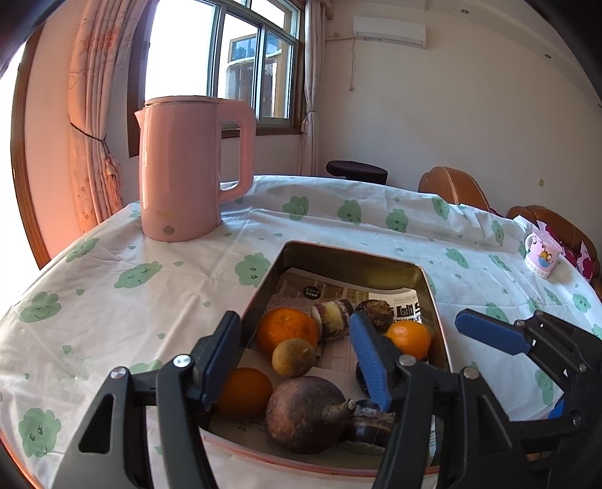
Input: From the point at (186, 135), how far is the point at (259, 278) (centimetres)? Number only.
Output: 21.6
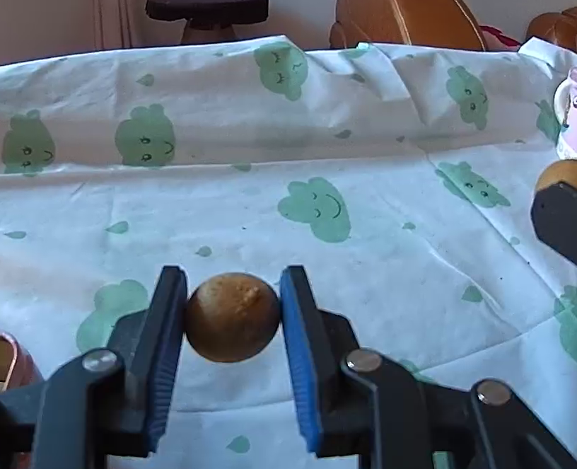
Input: From the point at (482, 14), how far is the point at (459, 53) (centimetres)? Number only.
Output: 224.6
